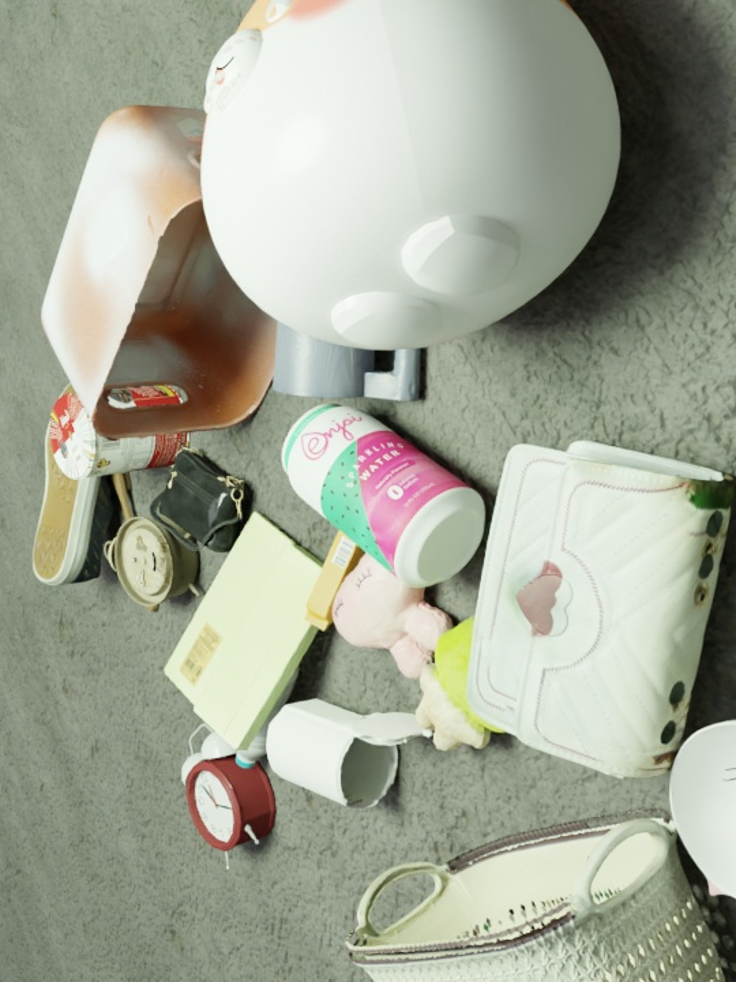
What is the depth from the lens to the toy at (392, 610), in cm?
102.7
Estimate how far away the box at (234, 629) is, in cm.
116.0
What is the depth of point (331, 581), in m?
1.069
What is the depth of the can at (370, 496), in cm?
99.0
